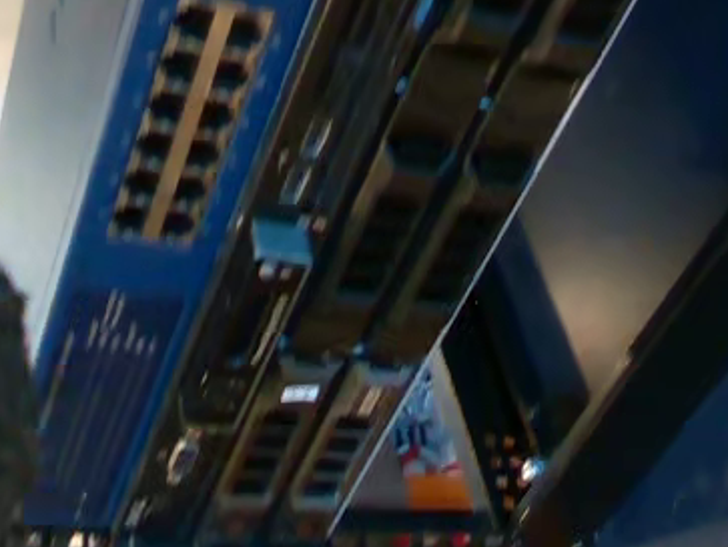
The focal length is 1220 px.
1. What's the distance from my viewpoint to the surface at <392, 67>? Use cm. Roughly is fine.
36 centimetres
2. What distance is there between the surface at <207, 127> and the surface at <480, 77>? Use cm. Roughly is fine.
8 centimetres
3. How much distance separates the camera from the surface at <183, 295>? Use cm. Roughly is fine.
42 centimetres
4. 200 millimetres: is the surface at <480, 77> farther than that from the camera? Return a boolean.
True
